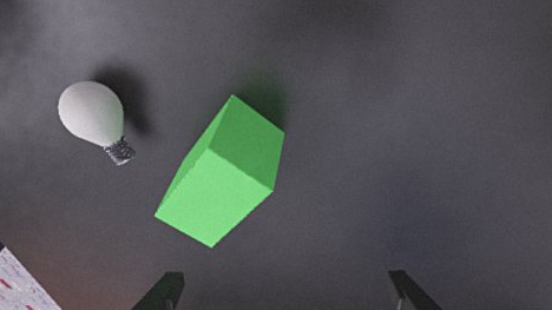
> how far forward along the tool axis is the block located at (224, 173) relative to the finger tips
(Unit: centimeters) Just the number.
3.0
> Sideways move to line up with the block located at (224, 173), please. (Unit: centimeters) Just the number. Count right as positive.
-2.8
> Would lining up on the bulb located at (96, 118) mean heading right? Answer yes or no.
No
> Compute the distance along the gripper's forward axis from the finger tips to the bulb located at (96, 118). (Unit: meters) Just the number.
0.059
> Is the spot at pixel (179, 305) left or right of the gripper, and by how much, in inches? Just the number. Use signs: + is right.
-4.2
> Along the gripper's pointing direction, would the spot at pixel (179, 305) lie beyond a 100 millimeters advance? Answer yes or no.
Yes
